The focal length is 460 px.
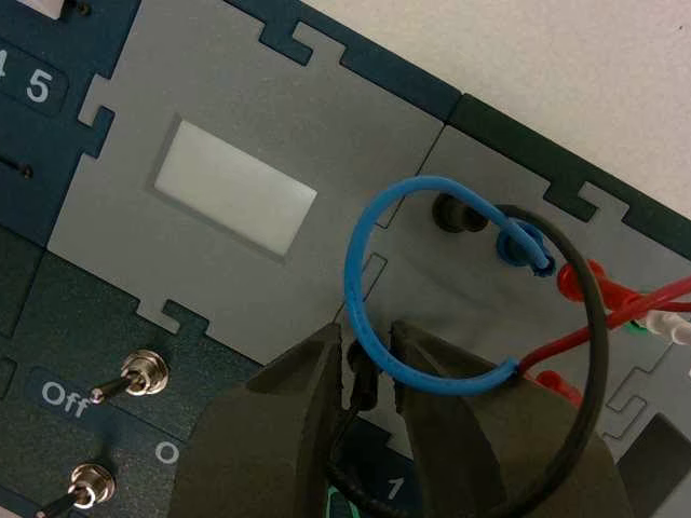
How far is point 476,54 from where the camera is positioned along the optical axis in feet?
0.702

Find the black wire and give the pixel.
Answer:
(595,324)

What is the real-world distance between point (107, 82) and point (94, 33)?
15 mm

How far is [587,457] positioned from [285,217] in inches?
4.16

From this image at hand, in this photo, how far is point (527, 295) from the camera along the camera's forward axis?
5.81 inches

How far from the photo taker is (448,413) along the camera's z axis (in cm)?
9.1

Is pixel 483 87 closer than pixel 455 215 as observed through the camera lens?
No

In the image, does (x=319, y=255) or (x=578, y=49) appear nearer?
(x=319, y=255)

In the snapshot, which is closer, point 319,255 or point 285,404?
point 285,404

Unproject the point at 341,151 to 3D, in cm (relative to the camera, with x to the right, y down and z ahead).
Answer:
(-0.1, -3.3, 14.3)

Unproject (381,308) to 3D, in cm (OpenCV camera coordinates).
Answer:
(1.2, 1.6, 15.2)

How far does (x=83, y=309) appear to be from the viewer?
6.23 inches

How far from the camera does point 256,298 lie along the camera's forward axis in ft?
0.505

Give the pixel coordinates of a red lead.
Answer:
(686,286)

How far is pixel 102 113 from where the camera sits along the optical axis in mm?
145

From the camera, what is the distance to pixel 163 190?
0.149m

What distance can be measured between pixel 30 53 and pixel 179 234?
7.2cm

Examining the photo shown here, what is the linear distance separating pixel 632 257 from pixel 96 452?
199 mm

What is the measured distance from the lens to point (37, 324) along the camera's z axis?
16.0 cm

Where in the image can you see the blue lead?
(355, 247)

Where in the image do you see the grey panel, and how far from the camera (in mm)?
(211, 98), 142 mm
